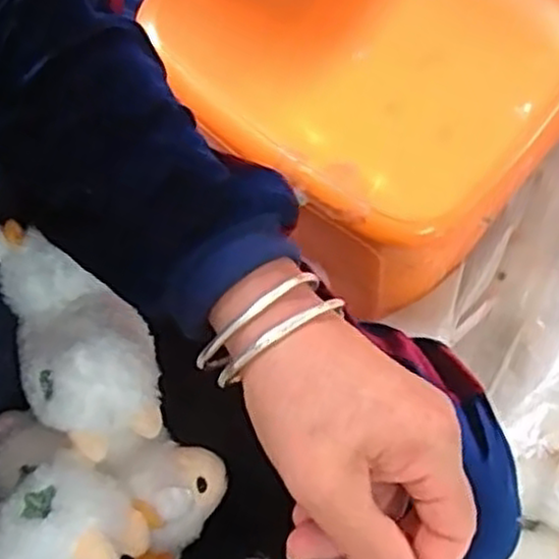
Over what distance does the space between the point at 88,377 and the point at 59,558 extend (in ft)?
0.251

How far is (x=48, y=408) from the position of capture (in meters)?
0.363

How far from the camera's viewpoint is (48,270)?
38.0 centimetres

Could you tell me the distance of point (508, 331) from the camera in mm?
725

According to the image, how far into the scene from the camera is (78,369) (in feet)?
1.145

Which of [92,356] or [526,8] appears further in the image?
[526,8]

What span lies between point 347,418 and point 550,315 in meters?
0.438

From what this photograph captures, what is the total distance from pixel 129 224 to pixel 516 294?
48.8 cm

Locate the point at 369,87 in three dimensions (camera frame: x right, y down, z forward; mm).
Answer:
(74, -159, 601)

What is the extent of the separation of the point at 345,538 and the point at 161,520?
0.352 feet

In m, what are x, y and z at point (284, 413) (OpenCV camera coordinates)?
(0.002, 0.052, 0.298)

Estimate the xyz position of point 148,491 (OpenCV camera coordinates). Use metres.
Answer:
(-0.064, 0.101, 0.372)

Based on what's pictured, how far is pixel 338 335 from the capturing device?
0.311 metres

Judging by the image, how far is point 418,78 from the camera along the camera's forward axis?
1.986 feet

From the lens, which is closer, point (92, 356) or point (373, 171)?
point (92, 356)

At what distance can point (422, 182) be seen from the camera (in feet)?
1.852

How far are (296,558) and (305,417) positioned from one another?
0.256 ft

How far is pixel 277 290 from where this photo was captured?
31.4 cm

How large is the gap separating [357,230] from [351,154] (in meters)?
0.061

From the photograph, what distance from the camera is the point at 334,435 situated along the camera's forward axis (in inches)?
11.55
